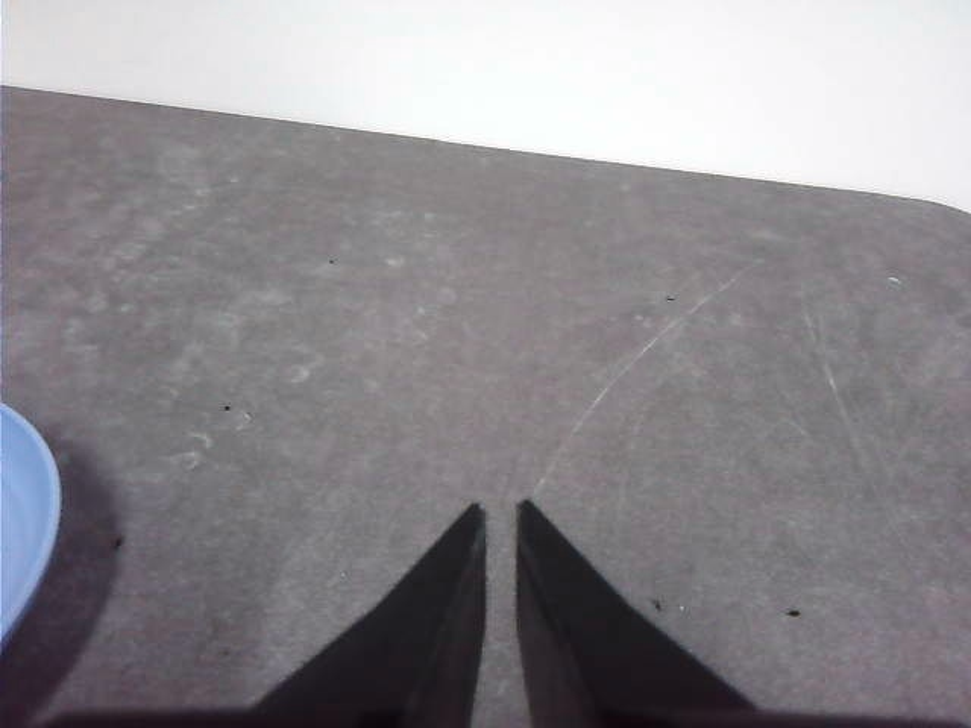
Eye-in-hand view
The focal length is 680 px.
Q1. sideways and vertical correction to aim the gripper at the blue plate @ x=23, y=530, in centimetres? Digits only. Count right and up as positive.
A1. -16.6, -6.9

Q2. How far forward must the end effector still travel before its fingertips draw even with the blue plate @ x=23, y=530, in centimetres? Digits only.
A2. 9.8

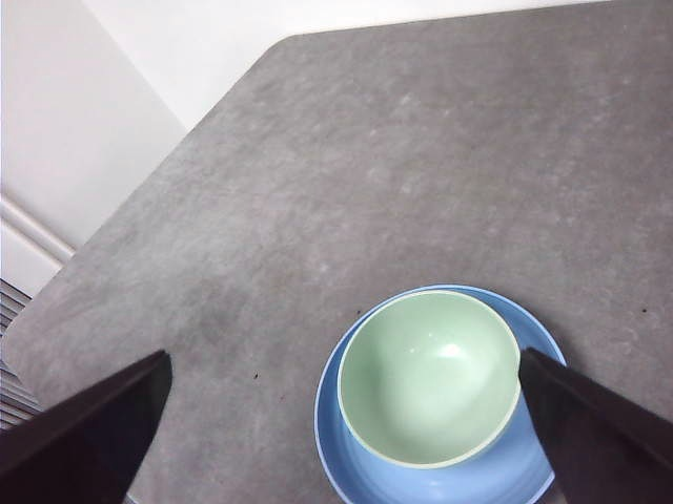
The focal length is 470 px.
Q3. sideways and vertical correction to aim the gripper at the plate @ x=525, y=479, in centimetres? Digits only. Positive means right and up.
A3. 12.2, -19.1

Q4. How far forward must the end effector still travel before its fingertips draw even with the plate @ x=525, y=479, in centimetres? Digits only.
A4. 14.1

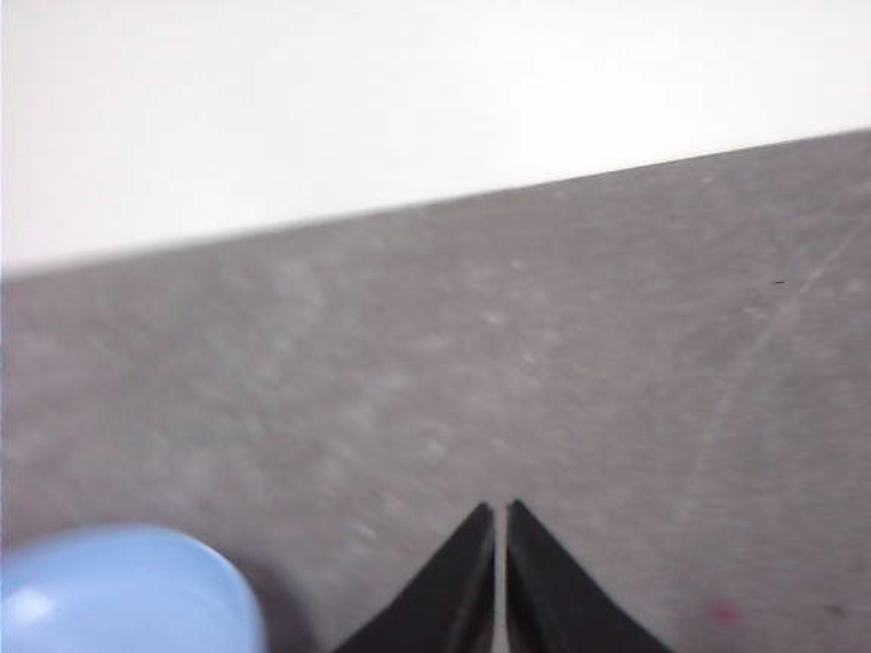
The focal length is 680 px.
Q5. sideways and vertical correction to aim the gripper at the blue plate @ x=121, y=621, in centimetres? Digits only. Count right and up as positive.
A5. -16.3, -14.0

Q6. How far forward must the end effector still travel before its fingertips draw even with the blue plate @ x=121, y=621, in centimetres? Digits only.
A6. 13.2

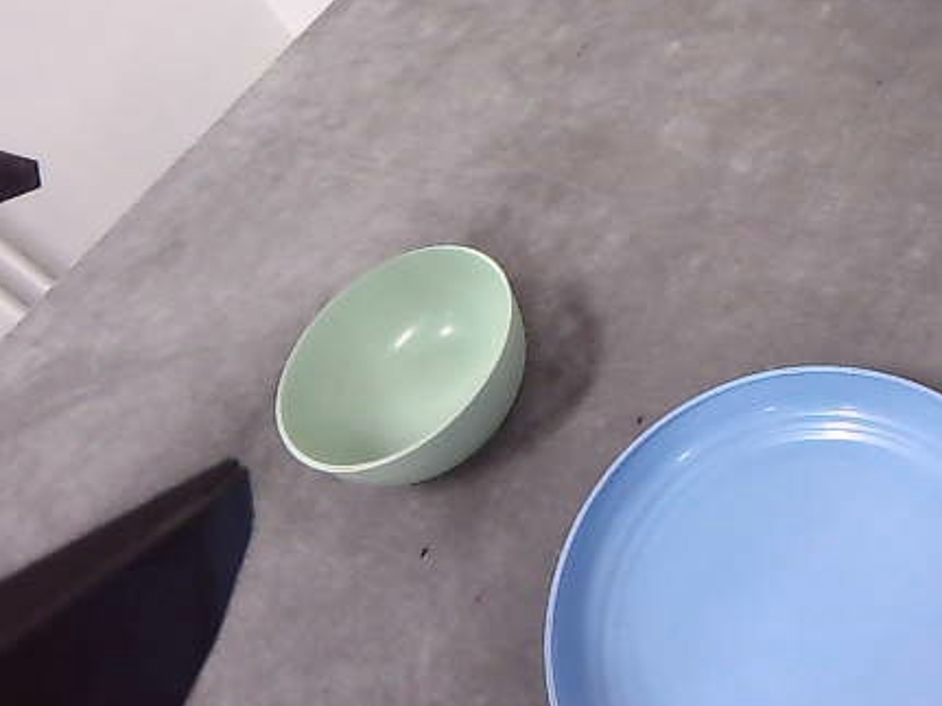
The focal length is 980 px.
Q7. sideways and vertical correction to aim the gripper at the plate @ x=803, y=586, in centimetres? Digits only. Positive means right and up.
A7. 7.5, -19.1

Q8. How far forward must the end effector still travel before its fingertips draw even with the plate, in centimetres? Digits only.
A8. 21.0

